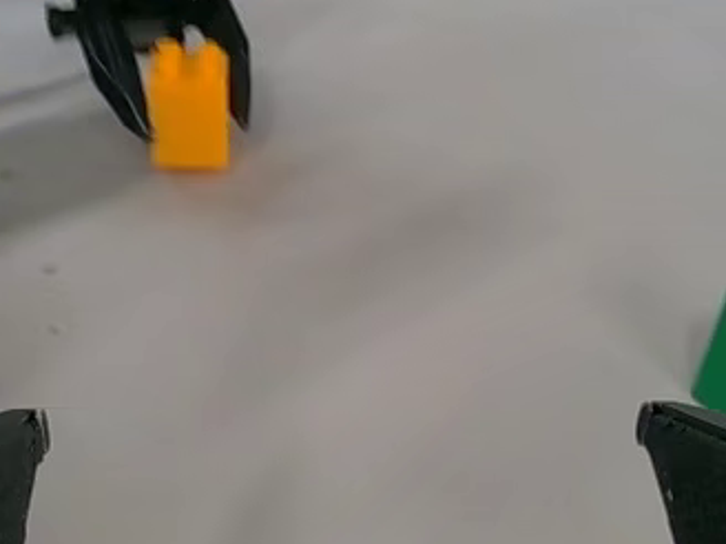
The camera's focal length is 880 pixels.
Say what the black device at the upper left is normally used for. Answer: It is a gripper, normally used for grasping and holding objects.
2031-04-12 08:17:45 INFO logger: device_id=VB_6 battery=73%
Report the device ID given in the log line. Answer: The device ID is VB_6.
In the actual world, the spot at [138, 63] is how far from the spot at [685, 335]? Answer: about 24.4 cm
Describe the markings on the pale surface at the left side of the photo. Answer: There are a few small, dark, blurry specks on it.
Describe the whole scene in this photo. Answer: A black gripper at the upper left holds an orange-yellow block with bumps on top, over a pale, mostly bare surface. Dark gripper fingers show at the lower left and lower right edges. Part of a green object is visible at the right edge.
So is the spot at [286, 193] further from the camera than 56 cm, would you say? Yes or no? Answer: no
